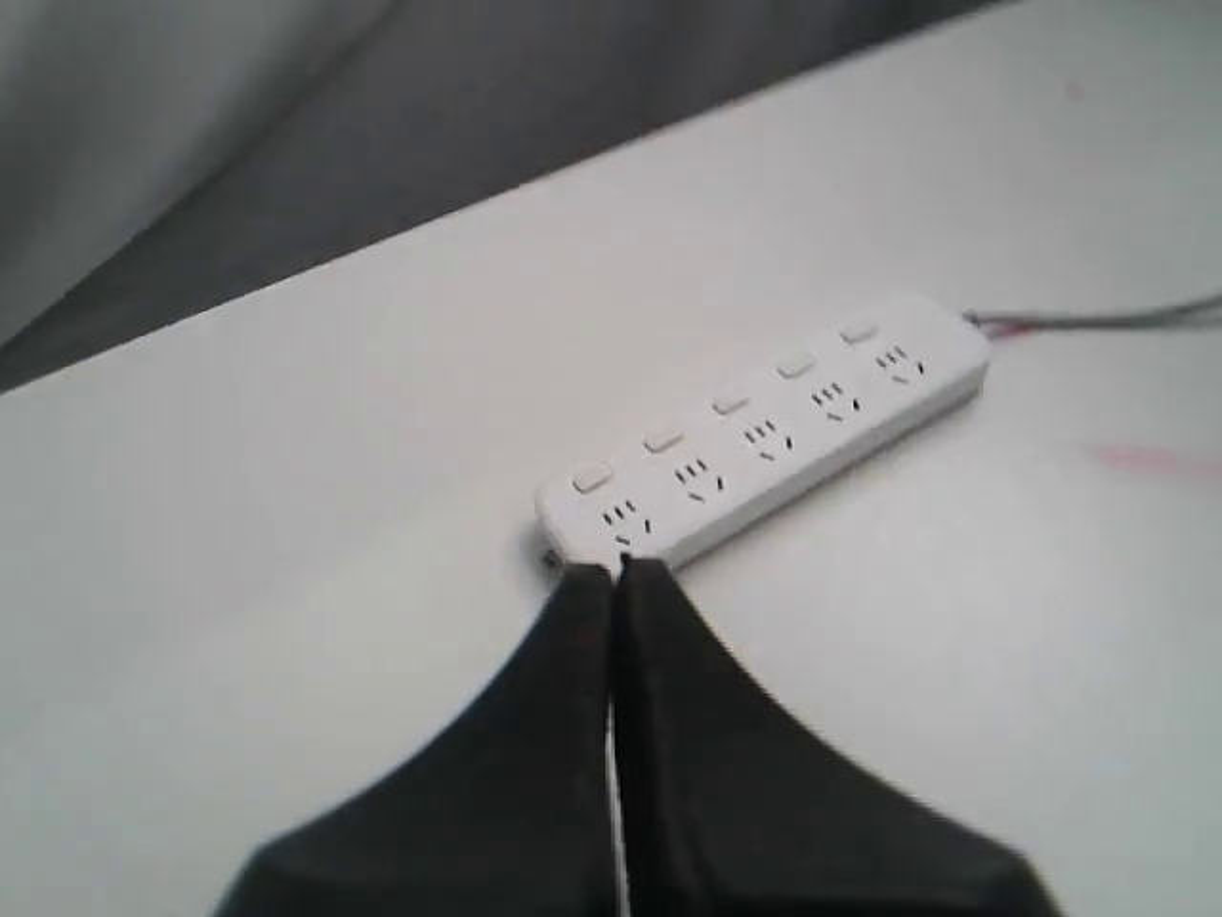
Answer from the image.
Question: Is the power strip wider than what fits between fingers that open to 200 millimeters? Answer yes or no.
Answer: no

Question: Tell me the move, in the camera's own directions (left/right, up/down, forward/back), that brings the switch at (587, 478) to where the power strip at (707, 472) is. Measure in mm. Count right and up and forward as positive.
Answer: +57, +3, -5

